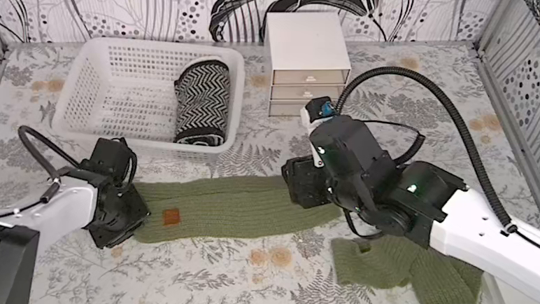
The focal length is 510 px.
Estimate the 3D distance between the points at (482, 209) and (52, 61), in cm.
97.2
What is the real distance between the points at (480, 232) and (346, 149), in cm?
15.5
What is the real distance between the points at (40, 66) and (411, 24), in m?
0.891
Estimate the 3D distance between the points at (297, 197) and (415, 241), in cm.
18.8
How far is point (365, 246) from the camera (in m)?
0.883
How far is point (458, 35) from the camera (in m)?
1.255
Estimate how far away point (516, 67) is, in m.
1.155
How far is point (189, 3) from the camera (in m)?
1.185
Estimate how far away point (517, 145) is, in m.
1.093
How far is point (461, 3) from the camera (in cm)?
119.0
